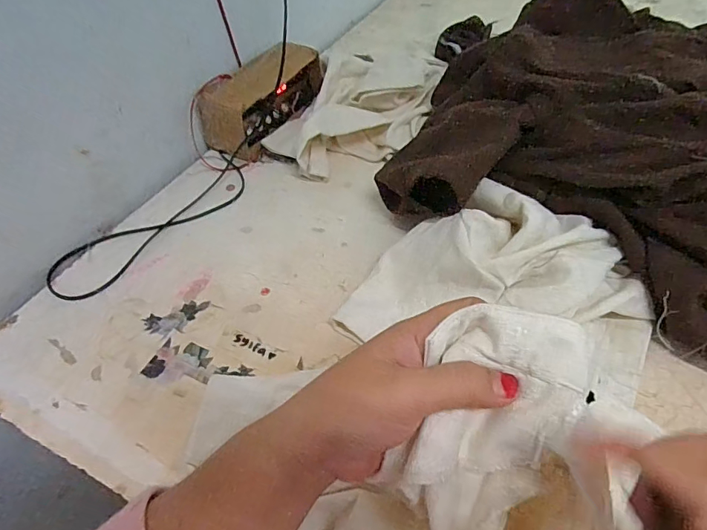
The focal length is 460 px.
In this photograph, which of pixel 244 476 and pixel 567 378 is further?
pixel 244 476

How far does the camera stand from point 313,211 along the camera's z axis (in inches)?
21.18

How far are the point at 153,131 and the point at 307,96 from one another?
21.8 cm

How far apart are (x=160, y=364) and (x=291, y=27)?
61.8 cm

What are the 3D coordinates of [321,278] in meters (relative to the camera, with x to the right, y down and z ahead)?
(-0.032, 0.014, 0.471)

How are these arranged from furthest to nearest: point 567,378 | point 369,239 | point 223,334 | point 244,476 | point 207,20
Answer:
1. point 207,20
2. point 369,239
3. point 223,334
4. point 244,476
5. point 567,378

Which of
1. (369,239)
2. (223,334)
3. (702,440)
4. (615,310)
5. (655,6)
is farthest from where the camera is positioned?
(655,6)

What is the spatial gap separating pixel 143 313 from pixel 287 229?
0.562 ft

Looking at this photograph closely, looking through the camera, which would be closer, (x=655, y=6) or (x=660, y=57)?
(x=660, y=57)

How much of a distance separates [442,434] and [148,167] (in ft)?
1.605

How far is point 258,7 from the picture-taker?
0.631m

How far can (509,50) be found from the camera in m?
0.507

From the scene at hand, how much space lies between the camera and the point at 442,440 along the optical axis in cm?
21.1

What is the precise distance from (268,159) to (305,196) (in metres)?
0.092

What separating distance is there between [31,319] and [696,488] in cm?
51.4

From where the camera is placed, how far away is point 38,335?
0.430 m

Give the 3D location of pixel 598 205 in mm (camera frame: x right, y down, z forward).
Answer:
(215, -53, 402)

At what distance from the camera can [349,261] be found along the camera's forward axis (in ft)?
1.588

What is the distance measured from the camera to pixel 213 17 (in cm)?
56.5

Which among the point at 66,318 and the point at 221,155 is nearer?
the point at 66,318

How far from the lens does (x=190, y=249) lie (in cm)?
50.1

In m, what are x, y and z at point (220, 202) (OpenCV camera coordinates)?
(-0.159, -0.075, 0.550)

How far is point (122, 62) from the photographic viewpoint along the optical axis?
0.486 m
